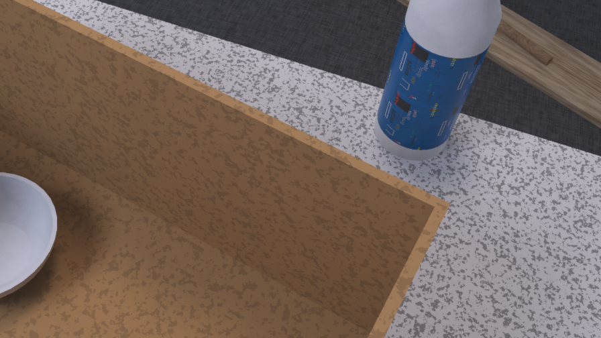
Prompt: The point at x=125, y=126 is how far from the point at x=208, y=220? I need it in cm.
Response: about 8.8 cm

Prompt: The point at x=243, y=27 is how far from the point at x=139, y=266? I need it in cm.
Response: about 120.1 cm

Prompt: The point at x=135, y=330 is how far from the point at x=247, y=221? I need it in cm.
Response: about 10.9 cm

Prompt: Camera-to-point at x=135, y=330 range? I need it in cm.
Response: about 45.2 cm

